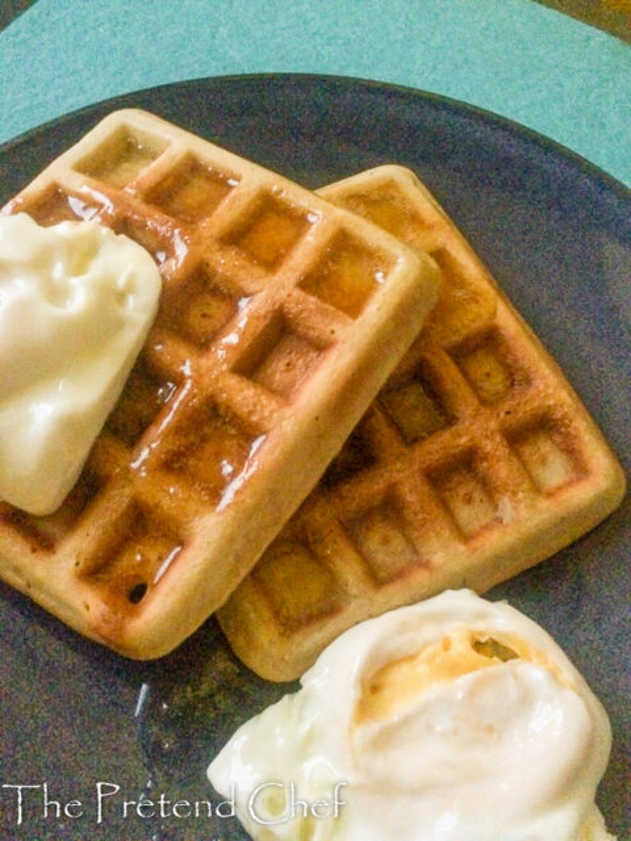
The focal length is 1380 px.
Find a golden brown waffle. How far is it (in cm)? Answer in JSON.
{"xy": [431, 463], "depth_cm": 33.5}
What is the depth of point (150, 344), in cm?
32.2
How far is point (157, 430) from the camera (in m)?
0.316
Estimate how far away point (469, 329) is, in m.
0.351
